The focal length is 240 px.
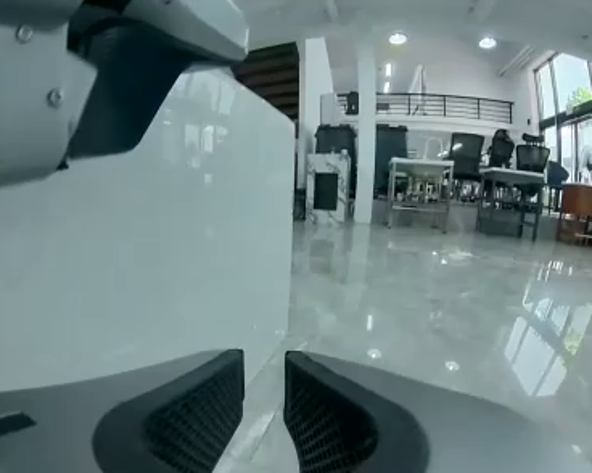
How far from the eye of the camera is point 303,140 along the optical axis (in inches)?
142.31

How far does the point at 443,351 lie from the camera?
65.9 cm

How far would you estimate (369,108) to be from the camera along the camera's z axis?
290.6cm

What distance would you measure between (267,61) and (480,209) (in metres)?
4.083

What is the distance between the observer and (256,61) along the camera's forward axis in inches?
149.98

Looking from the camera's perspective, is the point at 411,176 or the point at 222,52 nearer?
the point at 222,52

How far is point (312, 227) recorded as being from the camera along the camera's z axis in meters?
2.634

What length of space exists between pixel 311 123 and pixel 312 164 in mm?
1364

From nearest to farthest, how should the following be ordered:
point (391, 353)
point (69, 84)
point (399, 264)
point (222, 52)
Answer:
point (69, 84)
point (222, 52)
point (391, 353)
point (399, 264)

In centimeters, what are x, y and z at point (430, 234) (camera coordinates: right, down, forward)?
(147.6, -2.6, 256.7)

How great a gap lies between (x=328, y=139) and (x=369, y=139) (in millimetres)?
641

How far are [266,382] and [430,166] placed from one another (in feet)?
9.505

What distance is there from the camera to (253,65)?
3.885 m

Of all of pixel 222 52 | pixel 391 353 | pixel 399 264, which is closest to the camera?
pixel 222 52

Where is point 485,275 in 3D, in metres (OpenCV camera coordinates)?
(1.143, 0.233, 1.307)

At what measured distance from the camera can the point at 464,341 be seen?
701 millimetres

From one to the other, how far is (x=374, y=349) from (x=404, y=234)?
2067 mm

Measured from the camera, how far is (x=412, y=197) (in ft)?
10.716

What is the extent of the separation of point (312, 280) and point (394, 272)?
19.68 inches

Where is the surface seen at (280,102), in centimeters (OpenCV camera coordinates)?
(-26.0, -273.1, 460.6)

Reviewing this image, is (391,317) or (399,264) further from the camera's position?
(399,264)

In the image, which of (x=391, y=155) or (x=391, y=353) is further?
(x=391, y=155)

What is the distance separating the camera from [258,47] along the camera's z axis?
332.6cm
